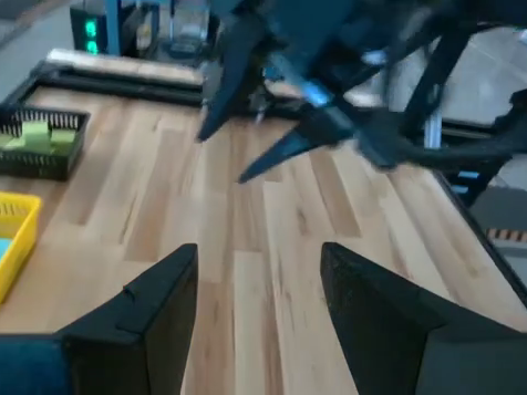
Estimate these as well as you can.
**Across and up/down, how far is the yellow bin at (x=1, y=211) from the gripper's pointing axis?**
257 mm left, 87 mm down

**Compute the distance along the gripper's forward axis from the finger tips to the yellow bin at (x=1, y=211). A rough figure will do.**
255 mm

